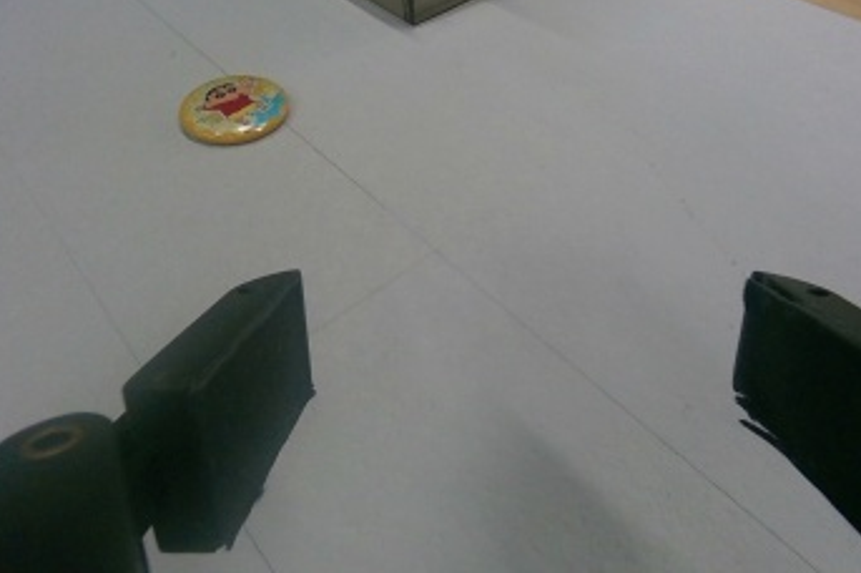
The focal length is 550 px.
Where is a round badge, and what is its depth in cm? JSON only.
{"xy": [237, 109], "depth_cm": 22.6}
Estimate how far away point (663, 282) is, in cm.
18.5
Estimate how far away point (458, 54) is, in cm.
27.2
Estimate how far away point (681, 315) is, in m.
0.18
